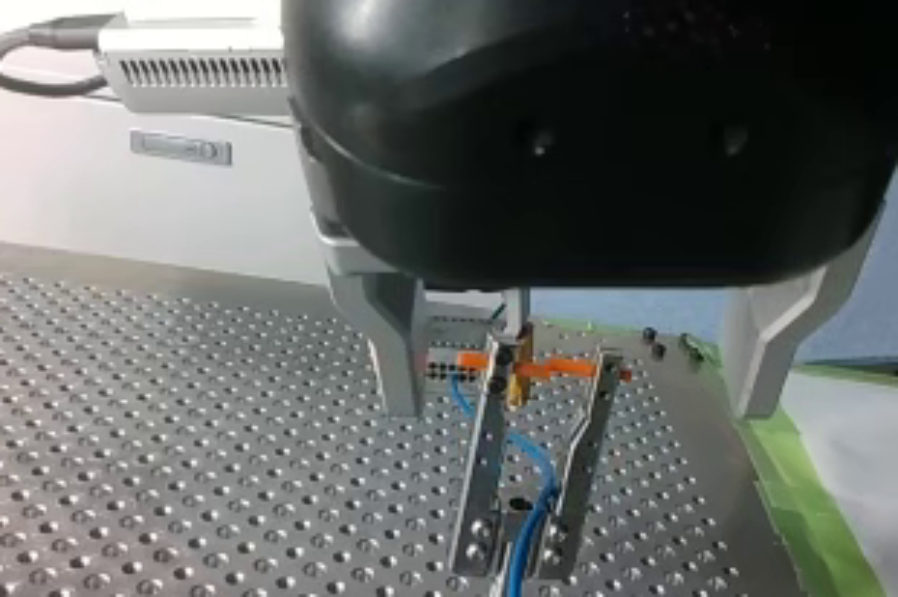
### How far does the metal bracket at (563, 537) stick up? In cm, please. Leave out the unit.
16.1

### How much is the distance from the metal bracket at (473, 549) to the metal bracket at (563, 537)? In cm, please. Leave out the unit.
2.3

